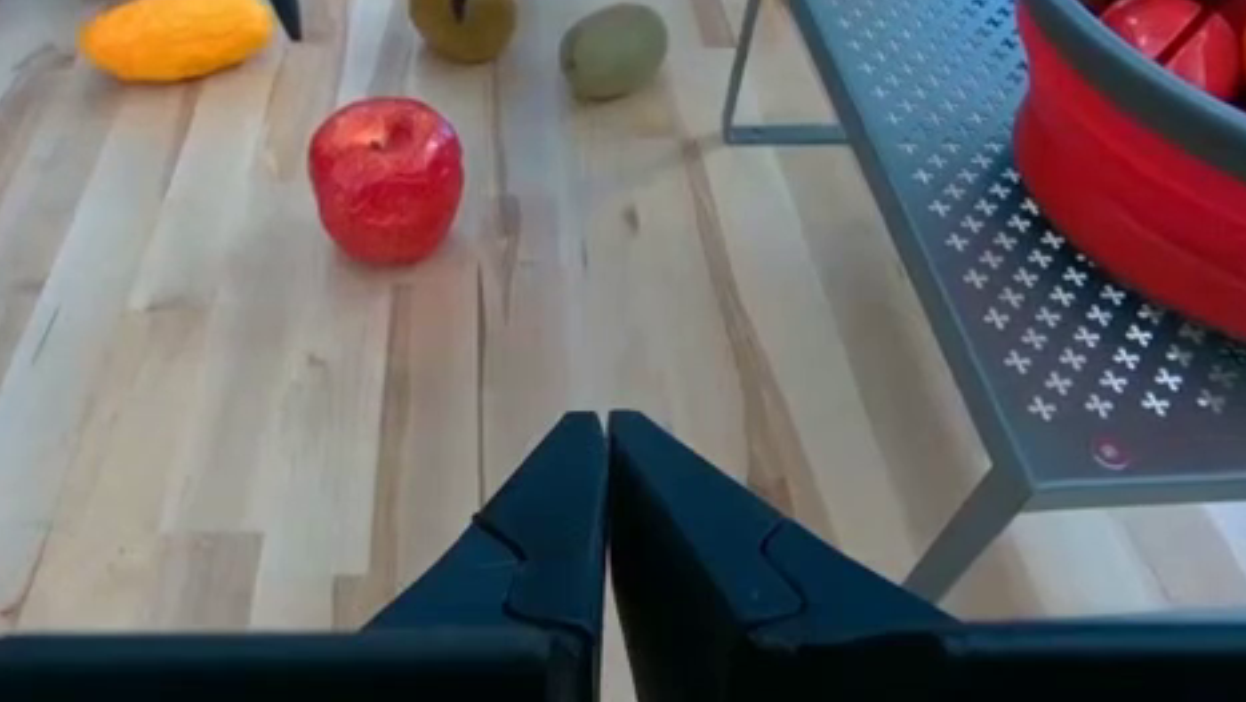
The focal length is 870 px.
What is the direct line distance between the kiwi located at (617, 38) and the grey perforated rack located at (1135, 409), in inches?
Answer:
I'd say 14.3 in.
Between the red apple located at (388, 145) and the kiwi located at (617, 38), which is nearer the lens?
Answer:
The red apple sits closer.
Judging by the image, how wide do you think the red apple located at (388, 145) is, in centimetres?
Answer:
Just about 7.0 cm.
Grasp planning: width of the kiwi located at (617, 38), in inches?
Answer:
Roughly 2.7 in.
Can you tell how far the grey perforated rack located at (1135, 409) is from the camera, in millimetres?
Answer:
231 mm or so.
